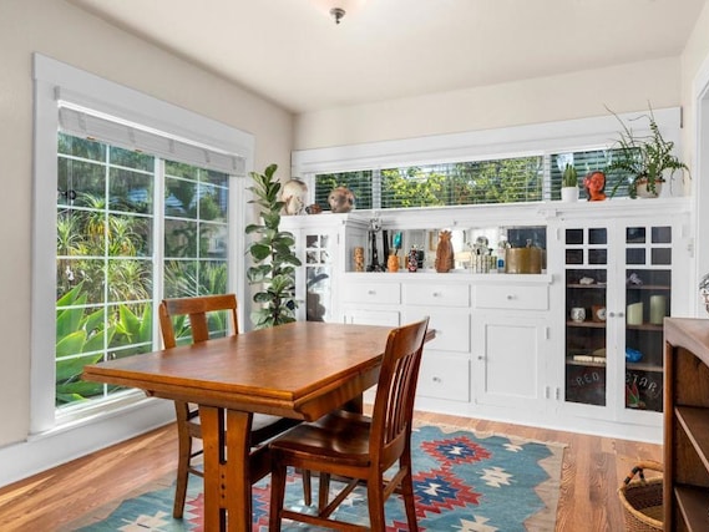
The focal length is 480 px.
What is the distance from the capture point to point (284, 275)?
13.0ft

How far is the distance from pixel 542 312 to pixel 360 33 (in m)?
2.24

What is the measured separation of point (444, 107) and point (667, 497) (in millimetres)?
3277

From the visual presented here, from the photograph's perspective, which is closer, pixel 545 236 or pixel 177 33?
pixel 177 33

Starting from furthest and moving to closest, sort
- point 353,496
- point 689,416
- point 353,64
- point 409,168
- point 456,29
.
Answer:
point 409,168 → point 353,64 → point 456,29 → point 353,496 → point 689,416

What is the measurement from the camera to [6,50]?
2.51m

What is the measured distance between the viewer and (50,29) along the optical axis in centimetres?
270

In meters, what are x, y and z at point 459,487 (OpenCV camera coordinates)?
(0.53, 1.11, 2.39)

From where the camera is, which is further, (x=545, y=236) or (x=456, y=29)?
(x=545, y=236)

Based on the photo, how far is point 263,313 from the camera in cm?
398

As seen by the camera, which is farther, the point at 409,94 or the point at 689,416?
the point at 409,94

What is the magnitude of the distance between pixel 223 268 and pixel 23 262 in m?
1.63

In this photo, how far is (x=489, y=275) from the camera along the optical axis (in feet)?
11.5

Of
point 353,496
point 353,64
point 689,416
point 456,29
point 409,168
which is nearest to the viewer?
point 689,416

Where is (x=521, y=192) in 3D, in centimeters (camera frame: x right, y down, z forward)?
(136, -60, 385)

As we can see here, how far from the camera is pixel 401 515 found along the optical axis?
2.13m

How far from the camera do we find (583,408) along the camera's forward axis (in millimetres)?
3245

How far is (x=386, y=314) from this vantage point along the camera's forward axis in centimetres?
386

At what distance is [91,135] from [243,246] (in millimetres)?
1530

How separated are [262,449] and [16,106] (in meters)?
2.25

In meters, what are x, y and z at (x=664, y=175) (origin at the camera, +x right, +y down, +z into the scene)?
(2.19, -0.64, 3.33)

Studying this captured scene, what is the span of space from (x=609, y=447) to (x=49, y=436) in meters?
3.29

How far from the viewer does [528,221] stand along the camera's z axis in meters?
3.67
